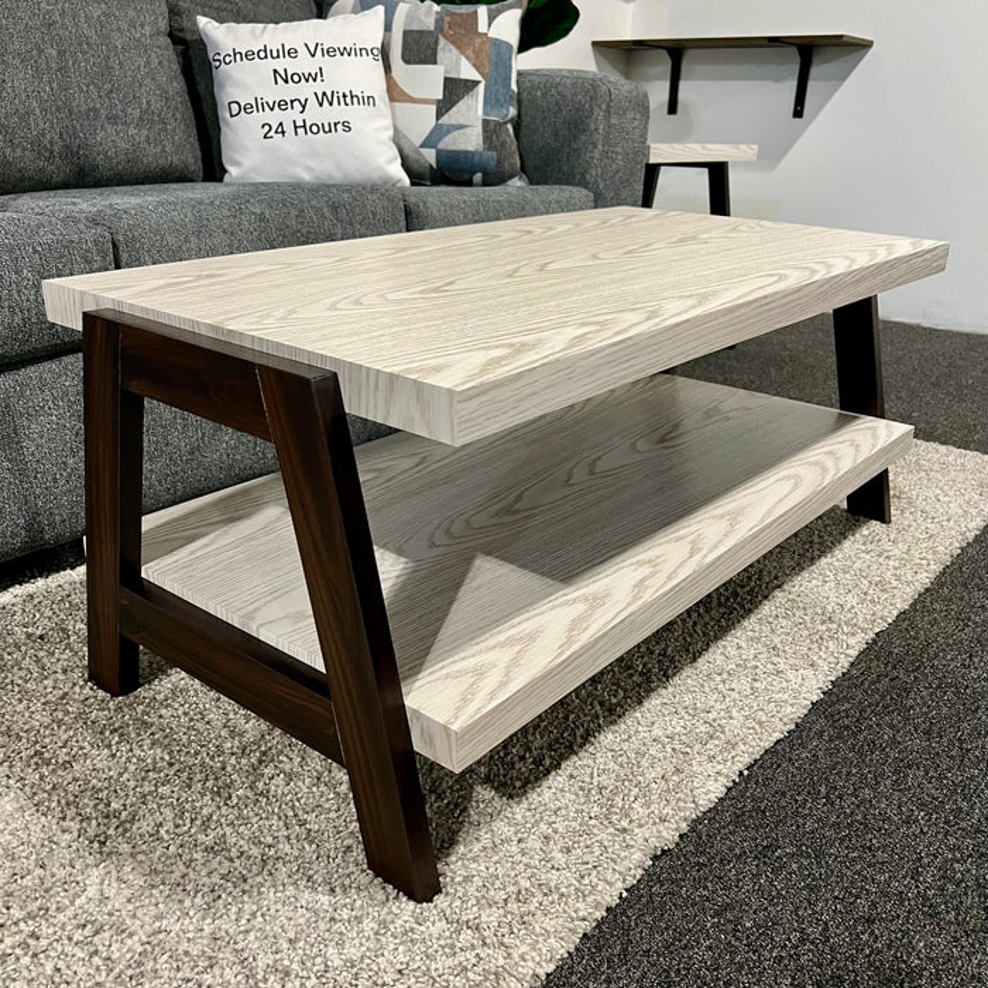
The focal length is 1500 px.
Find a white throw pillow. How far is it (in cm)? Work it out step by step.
Pixel: (304, 102)
Endpoints: (196, 23), (405, 175)
Apparent span = sqrt((405 - 196)**2 + (175 - 23)**2) = 258 px
True span ~ 52.7 cm
Distance = focal length * true span / apparent span = 1500 * 52.7 / 258 = 306.4 cm
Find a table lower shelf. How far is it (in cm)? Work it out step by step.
Pixel: (532, 544)
Endpoints: (165, 589), (905, 448)
Apparent span = sqrt((905 - 165)**2 + (589 - 448)**2) = 753 px
True span ~ 99.7 cm
Distance = focal length * true span / apparent span = 1500 * 99.7 / 753 = 198.6 cm
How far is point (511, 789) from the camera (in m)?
1.814
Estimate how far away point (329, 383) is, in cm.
149.9
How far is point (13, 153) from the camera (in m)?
2.820
